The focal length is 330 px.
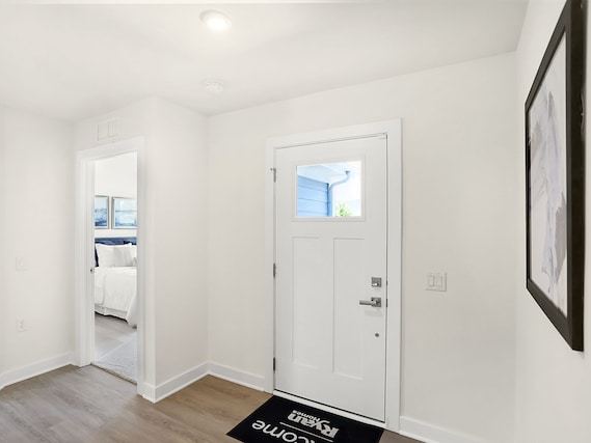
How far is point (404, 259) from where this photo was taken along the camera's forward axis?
7.37ft

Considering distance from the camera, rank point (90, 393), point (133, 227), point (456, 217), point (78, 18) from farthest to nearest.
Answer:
point (133, 227)
point (90, 393)
point (456, 217)
point (78, 18)

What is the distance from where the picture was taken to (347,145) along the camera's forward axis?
243 cm

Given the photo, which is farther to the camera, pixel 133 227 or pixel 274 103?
pixel 133 227

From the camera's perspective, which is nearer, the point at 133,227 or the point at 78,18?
the point at 78,18

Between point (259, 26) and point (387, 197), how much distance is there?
1.32 metres

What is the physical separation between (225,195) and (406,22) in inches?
75.8

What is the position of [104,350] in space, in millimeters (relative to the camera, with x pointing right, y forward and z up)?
(-2120, 3563, -1426)

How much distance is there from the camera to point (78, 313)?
316 cm

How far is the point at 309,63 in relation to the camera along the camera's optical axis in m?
2.08

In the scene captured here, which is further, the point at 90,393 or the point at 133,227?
the point at 133,227

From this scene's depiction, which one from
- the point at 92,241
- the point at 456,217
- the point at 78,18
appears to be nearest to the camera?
the point at 78,18

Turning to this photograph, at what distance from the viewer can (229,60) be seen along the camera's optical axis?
2.03 metres

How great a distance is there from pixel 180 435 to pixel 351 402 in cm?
120

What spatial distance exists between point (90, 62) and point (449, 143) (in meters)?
2.30

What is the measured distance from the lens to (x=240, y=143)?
291 cm

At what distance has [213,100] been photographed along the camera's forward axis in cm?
268

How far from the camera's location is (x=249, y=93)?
2555 mm

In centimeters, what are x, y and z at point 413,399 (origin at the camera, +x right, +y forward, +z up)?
(78, 221, -118)

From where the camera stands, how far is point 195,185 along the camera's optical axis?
2.96 m

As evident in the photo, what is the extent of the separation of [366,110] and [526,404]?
75.5 inches

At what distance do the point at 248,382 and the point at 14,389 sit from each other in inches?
77.5

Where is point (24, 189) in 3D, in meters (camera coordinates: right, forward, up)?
(-2.46, 2.88, 0.29)
